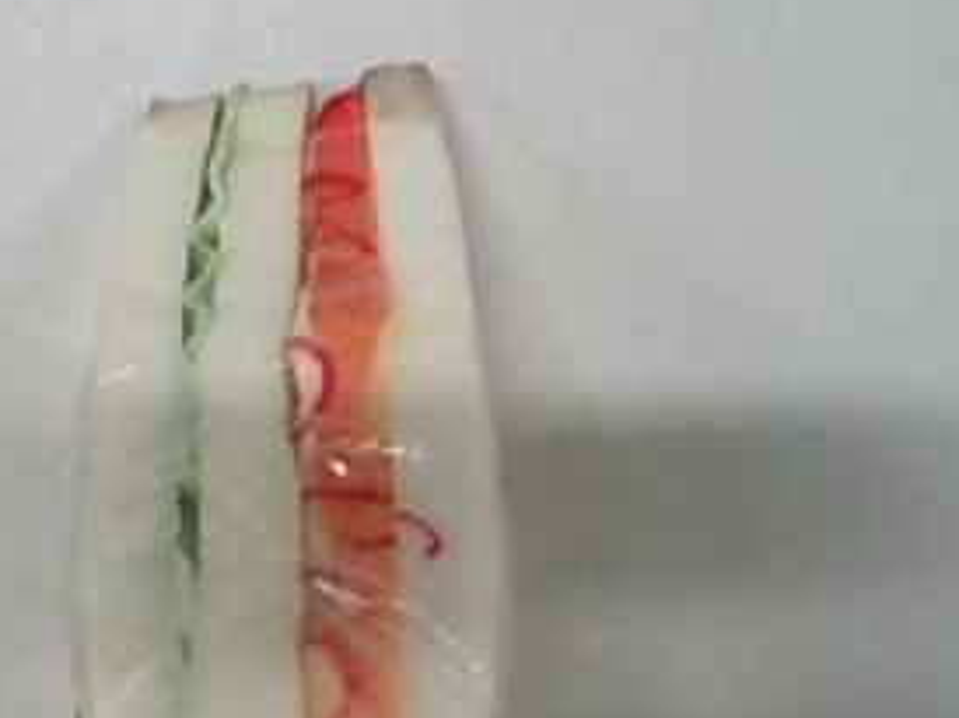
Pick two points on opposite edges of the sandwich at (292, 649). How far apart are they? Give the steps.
Real size ≈ 5.2 cm
Edges: (75, 649), (505, 649)
Apparent size = 505 − 75 = 430 px
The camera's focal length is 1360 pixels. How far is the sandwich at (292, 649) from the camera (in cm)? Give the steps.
Distance from the camera = focal length × real size ÷ apparent size = 1360 × 5.2 ÷ 430 = 16.4 cm
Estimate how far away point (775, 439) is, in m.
0.227
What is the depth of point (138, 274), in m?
0.194
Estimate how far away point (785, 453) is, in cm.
22.7
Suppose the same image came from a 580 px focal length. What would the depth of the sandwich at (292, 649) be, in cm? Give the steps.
Distance from the camera = focal length × real size ÷ apparent size = 580 × 5.2 ÷ 430 = 7.0 cm
